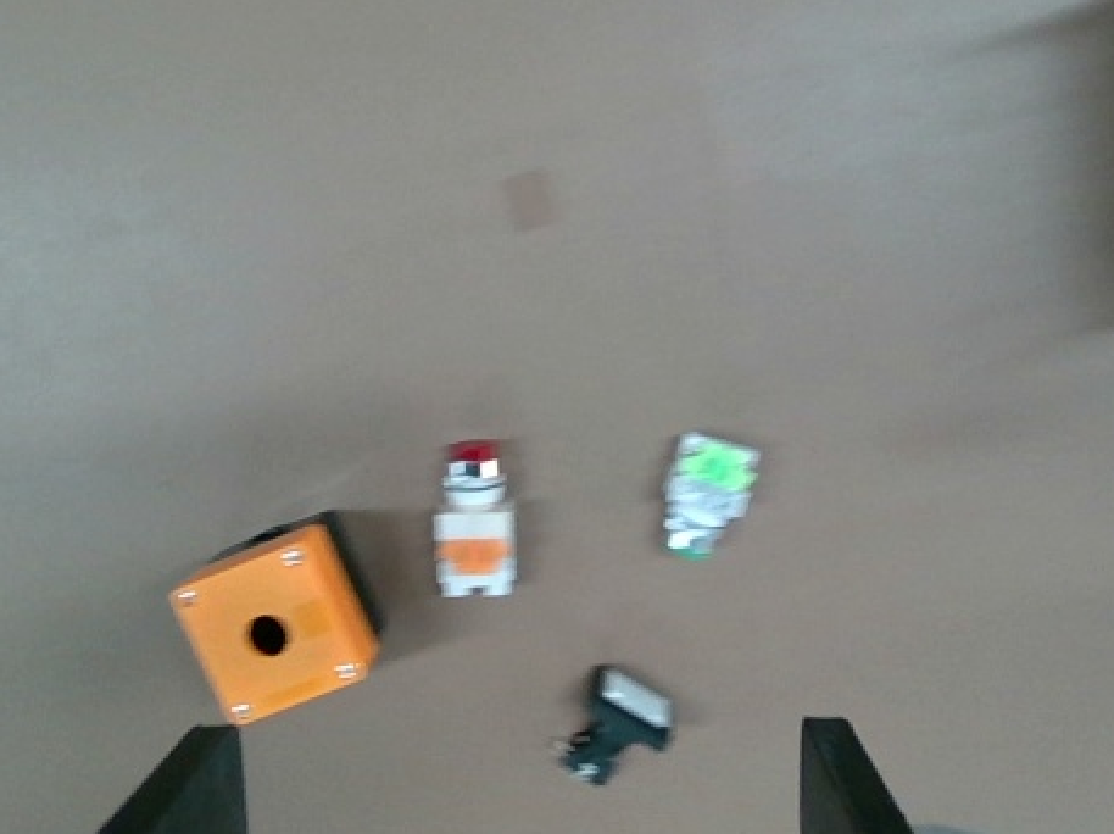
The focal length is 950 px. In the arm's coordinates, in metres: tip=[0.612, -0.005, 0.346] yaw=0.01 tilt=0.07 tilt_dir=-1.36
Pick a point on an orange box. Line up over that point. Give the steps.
Orange box: at (274, 618)
Spot straight below the gripper: (560, 402)
Gap right in the image: about -0.147 m
Gap up in the image: about -0.100 m
Image right, in the arm's axes = (cos(yaw), sin(yaw)) = (cos(0.01), sin(0.01)) = (1.000, 0.010)
Image up, in the arm's axes = (-sin(yaw), cos(yaw)) = (-0.010, 1.000)
Move = gap right * image right + gap up * image up = -0.147 * (1.000, 0.010) + (-0.100) * (-0.010, 1.000) = (-0.146, -0.101) m
Goal = tip + move = (0.612, -0.005) + (-0.146, -0.101) = (0.466, -0.106) m
Length of the move = sqrt((-0.146)^2 + (-0.101)^2) = 0.178 m
Already lined up (within 0.02 m)? 0.178 >= 0.02, so no
